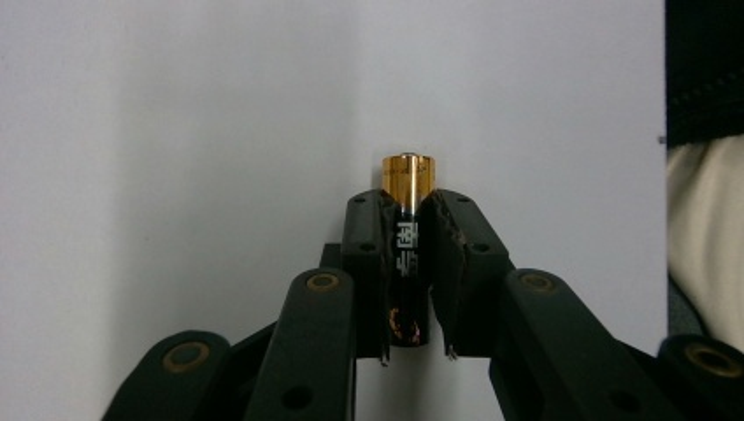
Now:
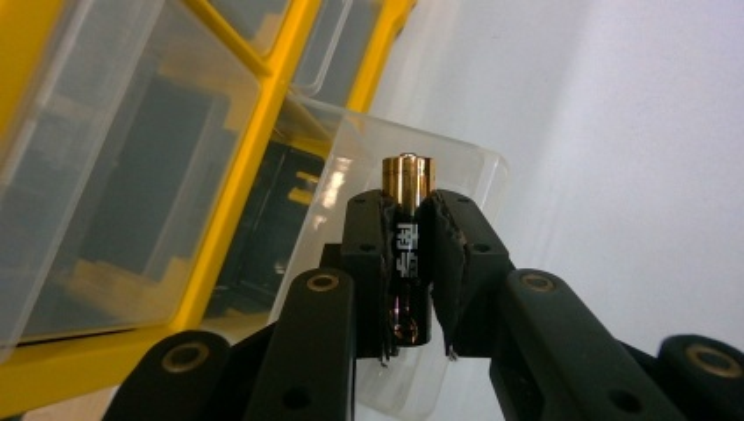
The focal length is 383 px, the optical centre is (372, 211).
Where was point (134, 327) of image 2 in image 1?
out of view
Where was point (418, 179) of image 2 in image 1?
moved
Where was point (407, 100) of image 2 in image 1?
out of view
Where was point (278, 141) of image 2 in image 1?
out of view
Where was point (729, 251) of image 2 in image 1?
hidden
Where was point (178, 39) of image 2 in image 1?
out of view
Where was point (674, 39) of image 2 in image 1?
out of view
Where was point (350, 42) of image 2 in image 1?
out of view
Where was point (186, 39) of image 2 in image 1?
out of view
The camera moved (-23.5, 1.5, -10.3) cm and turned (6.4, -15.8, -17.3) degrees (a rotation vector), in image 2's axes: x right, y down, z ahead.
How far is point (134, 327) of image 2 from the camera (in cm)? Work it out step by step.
Match in image 1: out of view, so can't triangulate
Estimated depth ≈ 14.3 cm
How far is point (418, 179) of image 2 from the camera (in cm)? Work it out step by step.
Match in image 1: it moved, so can't triangulate
Estimated depth ≈ 9.1 cm
